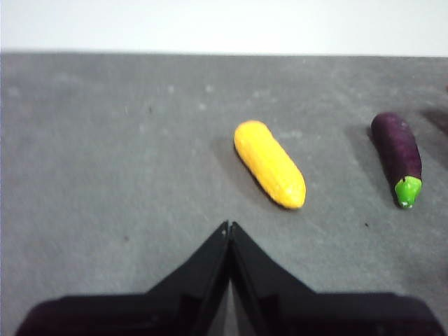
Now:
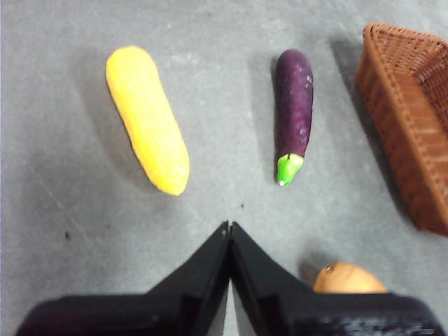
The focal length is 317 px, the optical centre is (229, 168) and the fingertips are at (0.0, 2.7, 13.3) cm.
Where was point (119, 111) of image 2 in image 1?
[245, 161]
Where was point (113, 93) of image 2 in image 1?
[240, 148]
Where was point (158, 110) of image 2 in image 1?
[274, 149]
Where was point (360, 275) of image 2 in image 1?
out of view
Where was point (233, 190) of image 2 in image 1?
[353, 213]
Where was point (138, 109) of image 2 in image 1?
[259, 150]
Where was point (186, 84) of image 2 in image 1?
[294, 148]
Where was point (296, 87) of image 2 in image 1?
[393, 131]
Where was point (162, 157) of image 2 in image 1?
[281, 175]
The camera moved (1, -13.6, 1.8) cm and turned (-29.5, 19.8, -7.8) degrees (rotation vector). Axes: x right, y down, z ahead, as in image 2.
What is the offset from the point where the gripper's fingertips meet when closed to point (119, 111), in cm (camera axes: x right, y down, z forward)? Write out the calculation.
Same point in image 1: (245, 161)
Lens distortion: small
Without the rotation = (245, 161) rotated by (29.5, -19.8, 7.8) degrees = (138, -33)
Disparity in y = -33 - 111 = -144 px
Pixels from centre = -33 - 168 = -201 px
Depth = (focal length * move down - pixels from centre * move ahead) / disparity = (317 * (-13.6) - (-201) * 1.8) / (-144) = (-4311.2 - (-361.8)) / (-144) = -3949.4 / (-144) = 27.4 cm
Right of the camera = (x - centre x) * depth / focal length = (119 - 229) * 27.4 / 317 = -9.5 cm
Down from the camera = (y - centre y) * depth / focal length = (111 - 168) * 27.4 / 317 = -4.9 cm
From the fingertips = (right, down, depth) - fingertips = (-9.5, -4.9, 27.4) - (0.0, 2.7, 13.3) = (-9.5, -7.6, 14.1) cm
Between the fingers? no
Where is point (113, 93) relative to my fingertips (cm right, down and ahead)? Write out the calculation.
Same point in image 1: (240, 148)
Lens distortion: small
Without the rotation = (240, 148) rotated by (29.5, -19.8, 7.8) degrees = (132, -53)
Disparity in y = -53 - 93 = -146 px
Pixels from centre = -53 - 168 = -221 px
Depth = (focal length * move down - pixels from centre * move ahead) / disparity = (317 * (-13.6) - (-221) * 1.8) / (-146) = (-4311.2 - (-397.8)) / (-146) = -3913.4 / (-146) = 26.8 cm
Right of the camera = (x - centre x) * depth / focal length = (113 - 229) * 26.8 / 317 = -9.8 cm
Down from the camera = (y - centre y) * depth / focal length = (93 - 168) * 26.8 / 317 = -6.3 cm
From the fingertips = (right, down, depth) - fingertips = (-9.8, -6.3, 26.8) - (0.0, 2.7, 13.3) = (-9.8, -9.0, 13.5) cm
Between the fingers? no
